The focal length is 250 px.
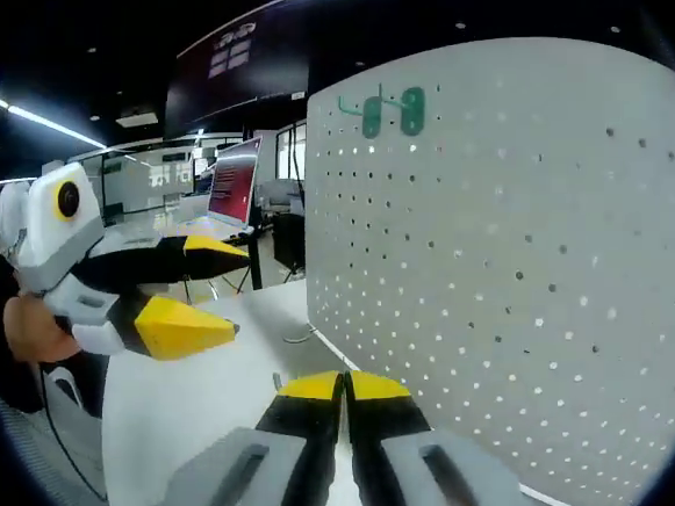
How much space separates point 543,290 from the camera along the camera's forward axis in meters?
0.116

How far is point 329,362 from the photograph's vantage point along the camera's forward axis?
33.3 centimetres

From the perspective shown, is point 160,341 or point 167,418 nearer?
point 160,341

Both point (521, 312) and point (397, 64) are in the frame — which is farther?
point (397, 64)

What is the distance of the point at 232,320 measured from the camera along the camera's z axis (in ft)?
1.375

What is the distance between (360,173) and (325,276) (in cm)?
15.4

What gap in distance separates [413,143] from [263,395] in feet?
1.069

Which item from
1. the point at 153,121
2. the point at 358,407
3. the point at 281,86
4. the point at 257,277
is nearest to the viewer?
the point at 358,407

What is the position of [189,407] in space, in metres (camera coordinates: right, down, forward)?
(-0.186, 0.194, 0.222)

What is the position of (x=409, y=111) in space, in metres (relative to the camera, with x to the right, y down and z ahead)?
(0.061, -0.120, 0.177)

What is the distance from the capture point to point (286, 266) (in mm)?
2628

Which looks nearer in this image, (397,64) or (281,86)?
(397,64)

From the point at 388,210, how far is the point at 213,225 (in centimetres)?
61.4

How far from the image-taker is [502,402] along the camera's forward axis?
140 mm

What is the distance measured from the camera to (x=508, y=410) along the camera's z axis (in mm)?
134

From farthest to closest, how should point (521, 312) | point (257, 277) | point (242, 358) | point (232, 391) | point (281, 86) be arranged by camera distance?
1. point (257, 277)
2. point (281, 86)
3. point (242, 358)
4. point (232, 391)
5. point (521, 312)

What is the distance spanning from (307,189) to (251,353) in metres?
0.261

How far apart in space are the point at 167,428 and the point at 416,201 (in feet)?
1.202

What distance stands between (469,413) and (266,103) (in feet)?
2.144

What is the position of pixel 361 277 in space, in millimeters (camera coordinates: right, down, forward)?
(27, 28, 272)

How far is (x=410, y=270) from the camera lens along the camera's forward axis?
212 mm

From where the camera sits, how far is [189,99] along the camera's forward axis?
1.803ft

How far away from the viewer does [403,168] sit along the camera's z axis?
0.198 metres
